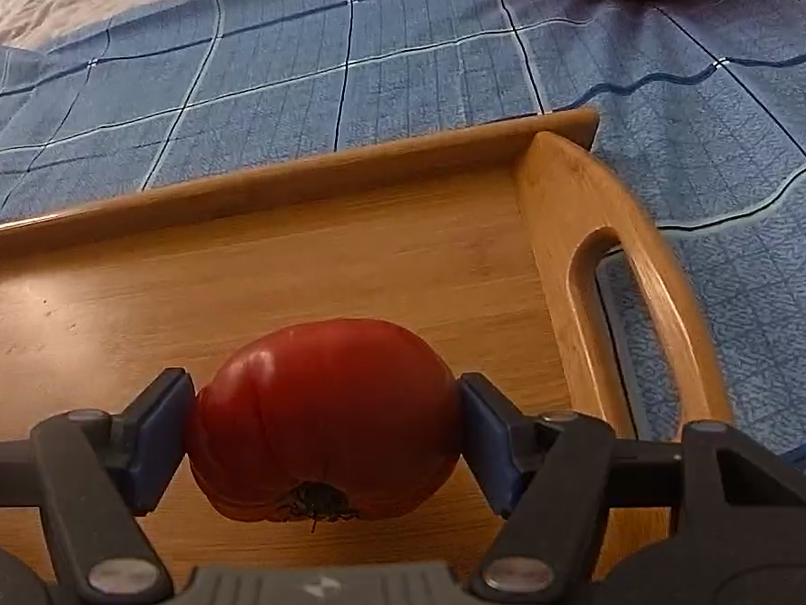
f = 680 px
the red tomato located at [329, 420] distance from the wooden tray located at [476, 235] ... 6 in
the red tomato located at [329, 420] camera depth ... 4 in
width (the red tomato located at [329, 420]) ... 2 in
